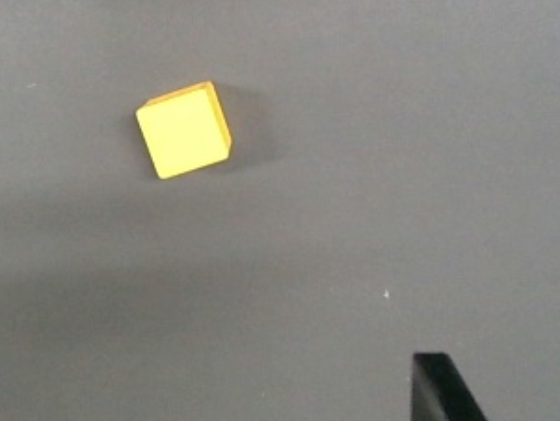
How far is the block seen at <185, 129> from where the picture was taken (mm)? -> Approximately 481 mm.
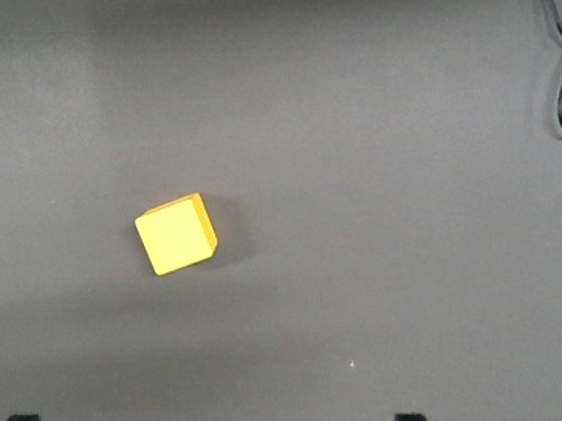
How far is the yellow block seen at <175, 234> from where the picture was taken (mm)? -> Approximately 485 mm.
